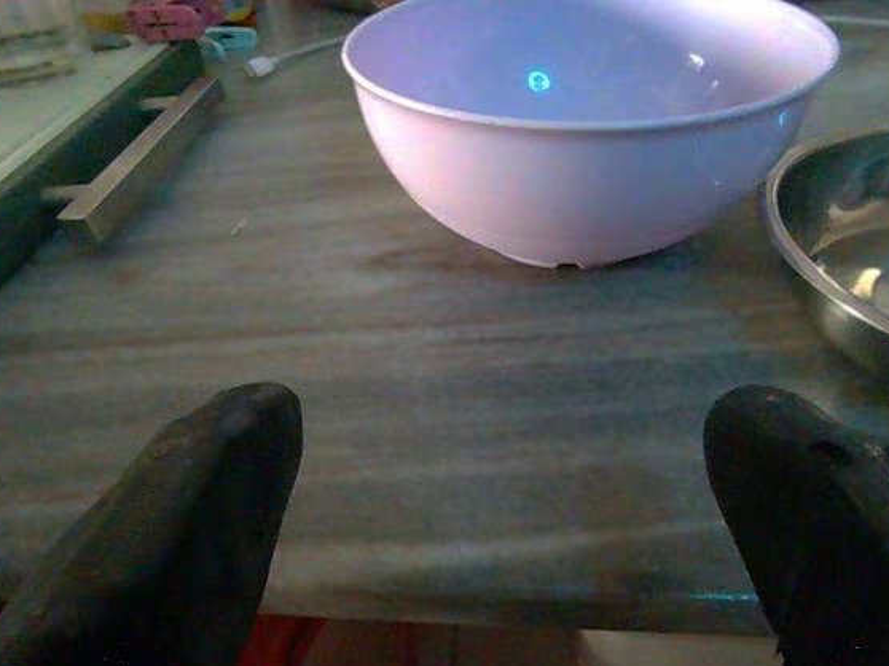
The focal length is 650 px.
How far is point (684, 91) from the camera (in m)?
0.226
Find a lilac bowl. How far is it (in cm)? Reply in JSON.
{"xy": [588, 129], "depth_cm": 14.1}
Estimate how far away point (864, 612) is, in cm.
6.5
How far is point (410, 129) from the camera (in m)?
0.162
